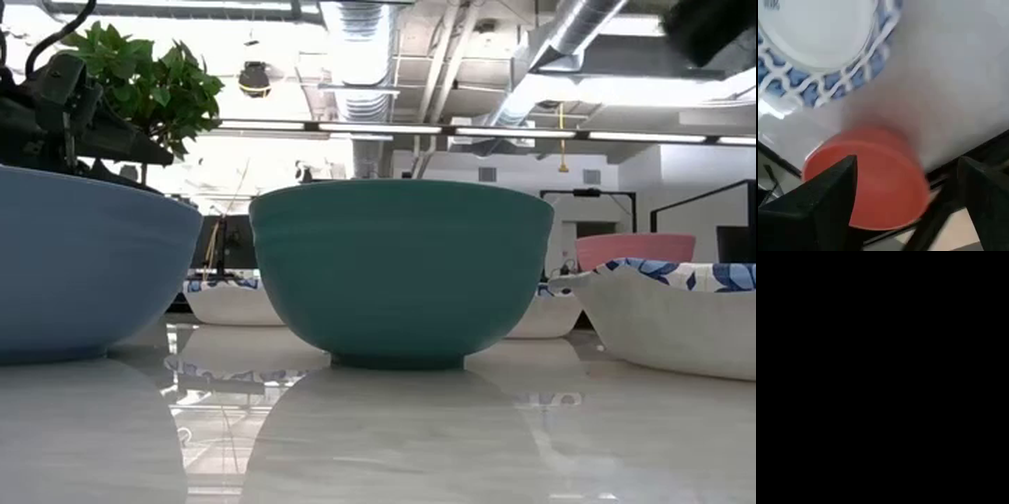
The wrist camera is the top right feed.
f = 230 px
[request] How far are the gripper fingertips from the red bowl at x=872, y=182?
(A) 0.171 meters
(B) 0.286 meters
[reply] B
